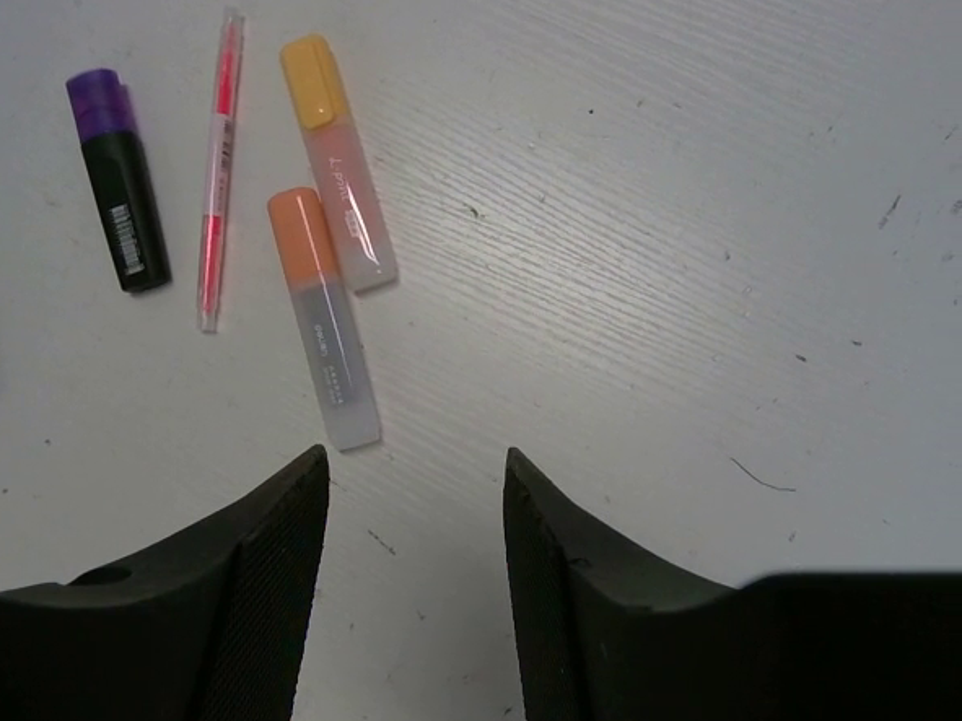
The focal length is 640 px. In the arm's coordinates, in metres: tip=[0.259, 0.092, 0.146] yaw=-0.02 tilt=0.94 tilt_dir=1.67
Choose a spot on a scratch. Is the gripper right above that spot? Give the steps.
Scratch: at (746, 471)
Where the gripper would land: (477, 442)
Offset right in the image ≈ 0.112 m
Offset up in the image ≈ -0.012 m
Image right, in the arm's axes = (cos(yaw), sin(yaw)) = (cos(-0.02), sin(-0.02)) = (1.000, -0.020)
Image up, in the arm's axes = (-sin(yaw), cos(yaw)) = (0.020, 1.000)
Move = offset right × image right + offset up × image up = 0.112 × (1.000, -0.020) + (-0.012) × (0.020, 1.000) = (0.112, -0.014) m
Goal = tip + move = (0.259, 0.092) + (0.112, -0.014) = (0.371, 0.078) m
Length of the move = √(0.112² + (-0.014)²) = 0.113 m
Lined up (within 0.02 m)? 0.113 ≥ 0.02, so no
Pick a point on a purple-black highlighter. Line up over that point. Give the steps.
Purple-black highlighter: at (109, 144)
Where the gripper would land: (477, 442)
Offset right in the image ≈ -0.171 m
Offset up in the image ≈ 0.138 m
Image right, in the arm's axes = (cos(yaw), sin(yaw)) = (cos(-0.02), sin(-0.02)) = (1.000, -0.020)
Image up, in the arm's axes = (-sin(yaw), cos(yaw)) = (0.020, 1.000)
Move = offset right × image right + offset up × image up = -0.171 × (1.000, -0.020) + 0.138 × (0.020, 1.000) = (-0.168, 0.141) m
Goal = tip + move = (0.259, 0.092) + (-0.168, 0.141) = (0.091, 0.233) m
Length of the move = √((-0.168)² + 0.141²) = 0.219 m
Already lined up (within 0.02 m)? 0.219 ≥ 0.02, so no
